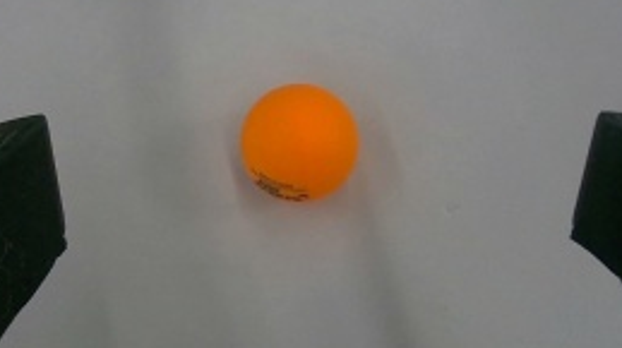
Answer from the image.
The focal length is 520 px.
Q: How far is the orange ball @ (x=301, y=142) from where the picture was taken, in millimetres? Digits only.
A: 161
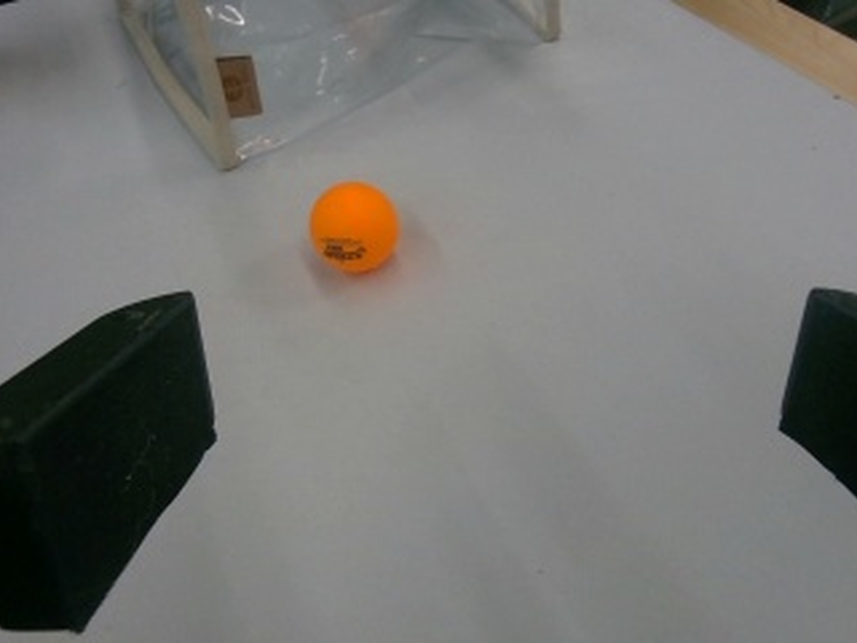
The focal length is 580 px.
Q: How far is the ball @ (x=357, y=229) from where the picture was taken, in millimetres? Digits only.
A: 248
